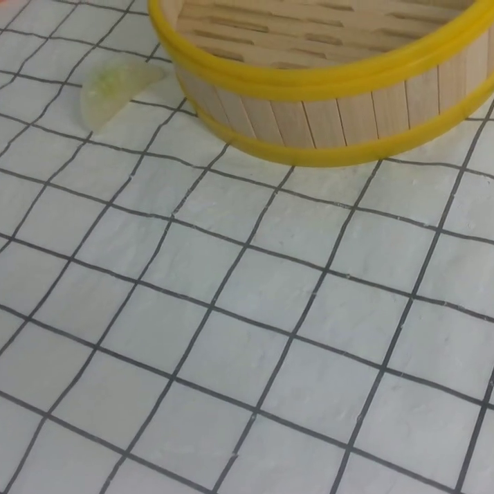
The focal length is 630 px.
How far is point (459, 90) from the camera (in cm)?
34.6
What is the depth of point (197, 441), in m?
0.292
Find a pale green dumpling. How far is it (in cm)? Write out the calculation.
Position in the image: (125, 77)
Edges: (81, 113), (144, 62)
Size in pixels = sqrt((144 - 81)^2 + (113 - 62)^2) = 81 px
Physical size: about 5.7 cm
Depth = focal length * physical size / size in pixels = 630 * 5.7 / 81 = 44.3 cm
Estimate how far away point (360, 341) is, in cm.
30.5
